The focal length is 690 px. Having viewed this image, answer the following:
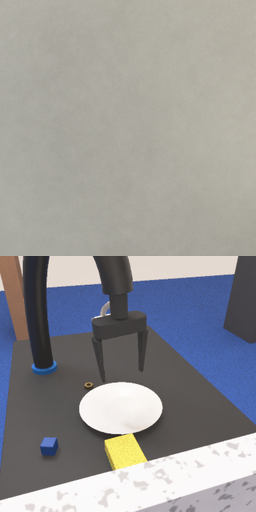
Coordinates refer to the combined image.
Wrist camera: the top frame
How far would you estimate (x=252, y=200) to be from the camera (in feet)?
0.847

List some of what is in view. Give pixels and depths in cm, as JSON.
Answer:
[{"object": "plate", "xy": [145, 133], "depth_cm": 25.0}]

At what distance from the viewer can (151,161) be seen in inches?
9.97

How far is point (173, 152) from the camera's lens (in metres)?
0.252

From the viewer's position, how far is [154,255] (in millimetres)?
266

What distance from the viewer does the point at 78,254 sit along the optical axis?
266 mm

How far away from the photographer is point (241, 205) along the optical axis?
0.259m

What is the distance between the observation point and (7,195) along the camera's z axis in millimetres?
258
